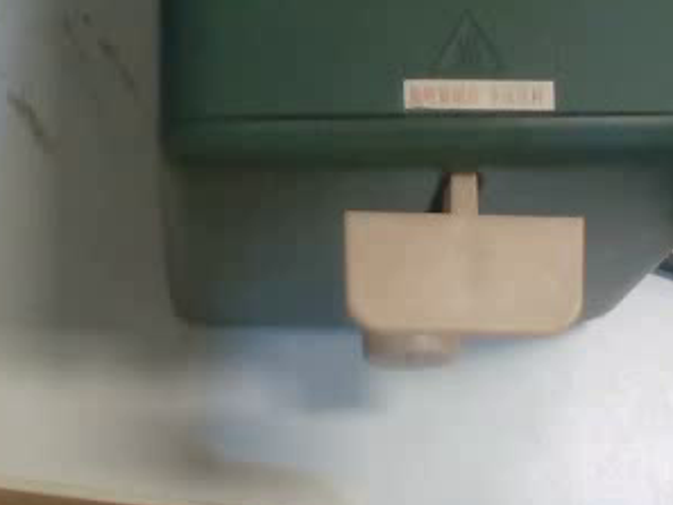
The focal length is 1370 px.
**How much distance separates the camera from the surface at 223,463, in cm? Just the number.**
41.0

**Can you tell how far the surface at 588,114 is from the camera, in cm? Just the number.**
27.9

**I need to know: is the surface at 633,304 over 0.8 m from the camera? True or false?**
False

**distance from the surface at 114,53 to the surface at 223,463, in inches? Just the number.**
5.4

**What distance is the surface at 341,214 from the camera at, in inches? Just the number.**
12.2

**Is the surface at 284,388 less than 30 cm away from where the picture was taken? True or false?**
False

